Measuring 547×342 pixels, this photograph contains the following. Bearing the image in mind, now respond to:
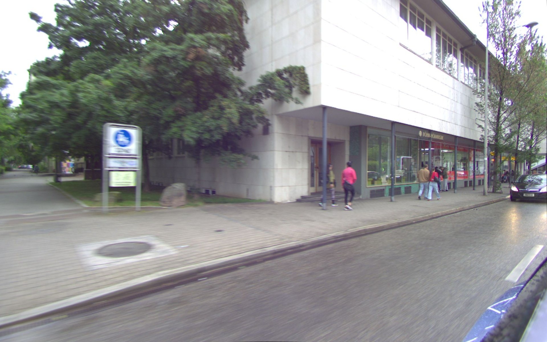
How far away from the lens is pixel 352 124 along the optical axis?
14.4m

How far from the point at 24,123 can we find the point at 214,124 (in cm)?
872

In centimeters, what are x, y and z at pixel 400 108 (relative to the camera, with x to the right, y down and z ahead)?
(605, -266, 1314)

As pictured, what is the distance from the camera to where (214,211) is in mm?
8225

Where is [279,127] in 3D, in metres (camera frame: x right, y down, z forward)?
(0.39, -1.57, 11.46)

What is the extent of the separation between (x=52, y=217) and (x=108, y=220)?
5.07ft

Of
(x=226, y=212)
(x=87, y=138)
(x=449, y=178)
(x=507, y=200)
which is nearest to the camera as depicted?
(x=226, y=212)

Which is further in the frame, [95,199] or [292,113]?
[292,113]

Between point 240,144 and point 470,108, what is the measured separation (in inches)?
700

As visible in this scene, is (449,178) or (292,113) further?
(449,178)

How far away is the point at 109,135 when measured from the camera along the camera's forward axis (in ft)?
25.3

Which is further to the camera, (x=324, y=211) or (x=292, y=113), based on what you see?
(x=292, y=113)

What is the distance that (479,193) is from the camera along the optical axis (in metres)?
18.1

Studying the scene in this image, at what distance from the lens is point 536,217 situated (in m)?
9.12

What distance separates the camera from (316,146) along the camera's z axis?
14118 mm

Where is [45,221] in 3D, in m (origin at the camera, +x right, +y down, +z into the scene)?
(-5.25, 1.21, 6.62)

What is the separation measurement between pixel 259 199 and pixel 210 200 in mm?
1912

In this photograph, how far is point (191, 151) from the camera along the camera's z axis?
37.3ft

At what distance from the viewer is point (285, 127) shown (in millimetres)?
11712

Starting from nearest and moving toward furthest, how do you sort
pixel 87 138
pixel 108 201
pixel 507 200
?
pixel 108 201
pixel 87 138
pixel 507 200

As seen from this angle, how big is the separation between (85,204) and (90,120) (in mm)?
3479

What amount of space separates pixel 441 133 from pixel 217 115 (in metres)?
15.8

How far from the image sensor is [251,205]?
1018cm
